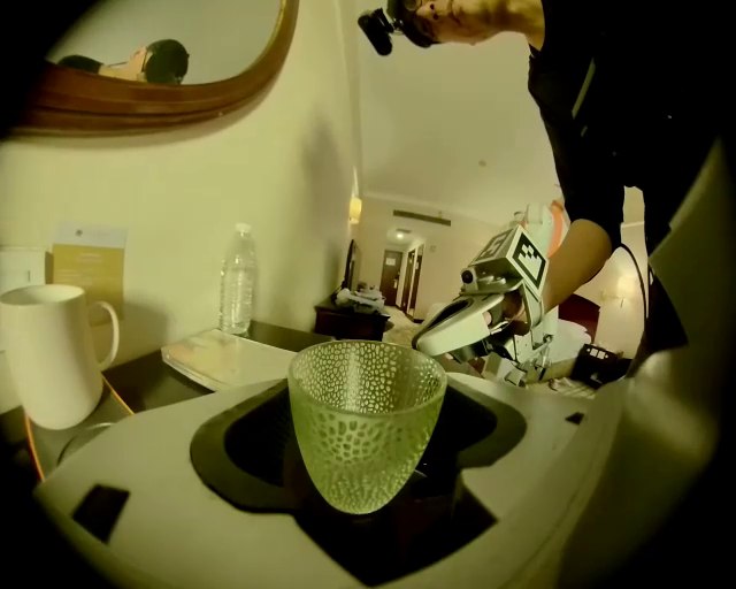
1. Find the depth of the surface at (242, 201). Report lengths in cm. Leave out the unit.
32.9
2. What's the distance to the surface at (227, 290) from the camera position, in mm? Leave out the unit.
286
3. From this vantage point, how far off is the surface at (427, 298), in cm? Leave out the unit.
419.7
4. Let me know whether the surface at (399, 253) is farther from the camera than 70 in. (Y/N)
Y
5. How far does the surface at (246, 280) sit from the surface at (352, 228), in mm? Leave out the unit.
2589
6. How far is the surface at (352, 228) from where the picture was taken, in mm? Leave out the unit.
2697
